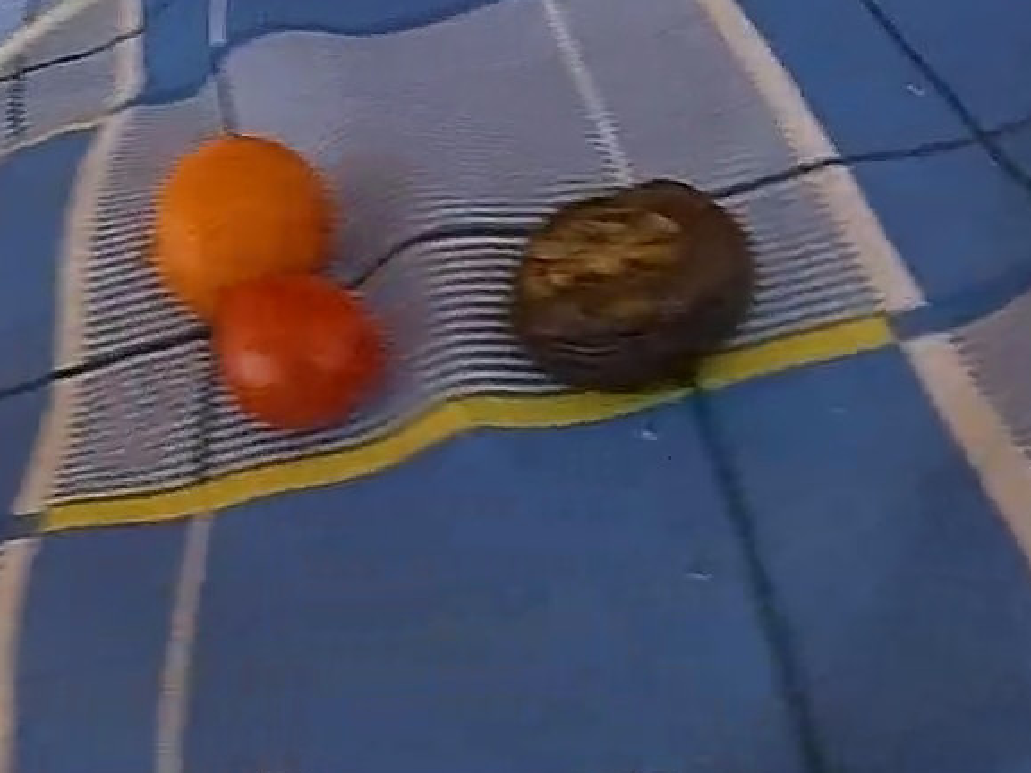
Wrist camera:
(1) If the image were rotated 180 degrees in its own plane, which side of the red tomato at x=301, y=344 would the dark round fruit at x=639, y=280 be on, left or right?
Solution: left
(2) To centre the red tomato at x=301, y=344 in the frame, would a left or right pan of the camera help?
Solution: left
